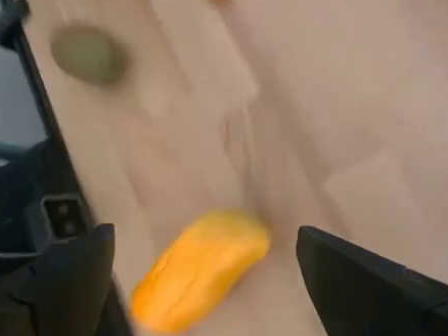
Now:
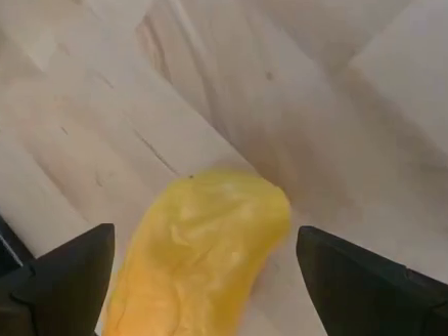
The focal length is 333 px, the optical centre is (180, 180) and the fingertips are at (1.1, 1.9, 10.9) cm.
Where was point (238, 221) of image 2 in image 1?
[243, 239]
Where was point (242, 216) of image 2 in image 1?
[246, 237]
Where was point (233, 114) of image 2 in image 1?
[257, 186]
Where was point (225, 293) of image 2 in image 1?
[225, 273]
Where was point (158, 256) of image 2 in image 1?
[195, 243]
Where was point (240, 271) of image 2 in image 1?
[236, 265]
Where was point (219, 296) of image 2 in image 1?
[221, 273]
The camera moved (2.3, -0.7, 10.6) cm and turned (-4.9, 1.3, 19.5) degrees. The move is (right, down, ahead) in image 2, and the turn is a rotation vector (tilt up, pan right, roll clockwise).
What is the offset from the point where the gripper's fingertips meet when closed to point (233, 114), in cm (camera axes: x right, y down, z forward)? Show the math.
Same point in image 1: (257, 186)
Lens distortion: small, but the shift is too small to rely on once the turn is undone
Depth ~ 14.2 cm
Right of the camera = (x - centre x) * depth / focal length = (233 - 180) * 14.2 / 333 = 2.3 cm
Down from the camera = (y - centre y) * depth / focal length = (114 - 180) * 14.2 / 333 = -2.8 cm
Offset = (right, down, depth) - fingertips = (2.3, -2.8, 14.2) - (1.1, 1.9, 10.9) = (1.2, -4.7, 3.3) cm
If I closed now, would that point be between the fingertips? no
